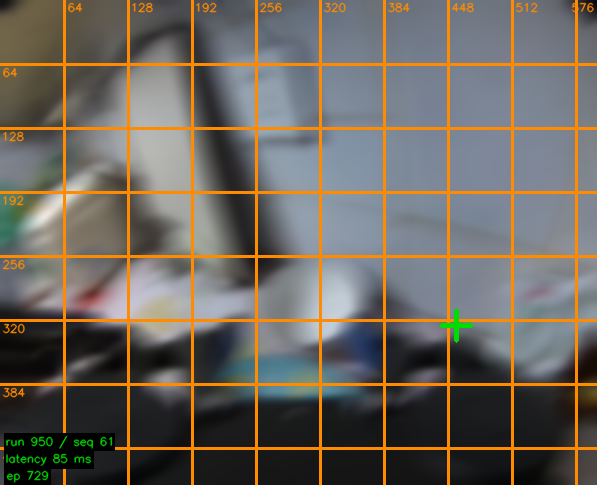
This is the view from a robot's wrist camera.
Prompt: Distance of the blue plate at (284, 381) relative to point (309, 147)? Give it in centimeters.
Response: Approximately 22.3 centimeters

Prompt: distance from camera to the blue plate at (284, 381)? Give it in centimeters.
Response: Approximately 25.0 centimeters

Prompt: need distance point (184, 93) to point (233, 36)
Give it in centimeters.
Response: Approximately 8.6 centimeters

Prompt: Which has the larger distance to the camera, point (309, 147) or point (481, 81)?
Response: Point (309, 147)

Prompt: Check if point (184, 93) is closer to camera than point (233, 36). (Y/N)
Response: N

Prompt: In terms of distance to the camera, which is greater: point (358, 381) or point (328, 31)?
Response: Point (358, 381)

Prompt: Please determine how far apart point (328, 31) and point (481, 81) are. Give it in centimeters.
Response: Approximately 11.5 centimeters

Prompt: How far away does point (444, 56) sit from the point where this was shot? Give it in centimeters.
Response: Approximately 12.5 centimeters

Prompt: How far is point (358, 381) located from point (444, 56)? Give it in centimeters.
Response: Approximately 29.5 centimeters

